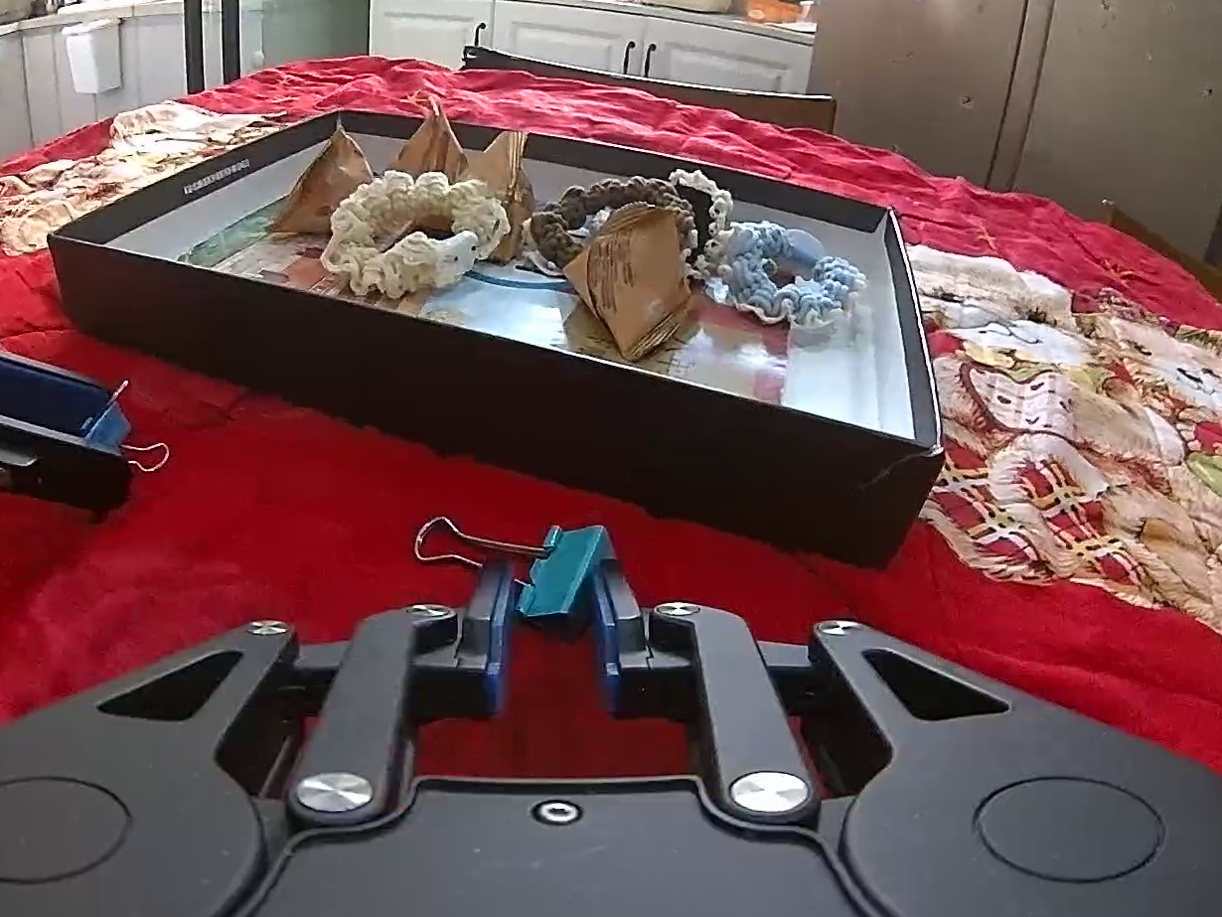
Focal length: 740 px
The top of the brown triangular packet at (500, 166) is 0.050 metres above the work surface.
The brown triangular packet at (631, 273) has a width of 0.039 metres.
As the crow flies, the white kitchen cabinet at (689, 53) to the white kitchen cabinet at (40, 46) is 2.962 metres.
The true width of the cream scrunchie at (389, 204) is 0.070 metres.
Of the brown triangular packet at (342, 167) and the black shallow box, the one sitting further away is the brown triangular packet.
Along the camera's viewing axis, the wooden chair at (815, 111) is 0.737 metres out.
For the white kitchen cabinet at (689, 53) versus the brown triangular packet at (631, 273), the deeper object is the white kitchen cabinet.
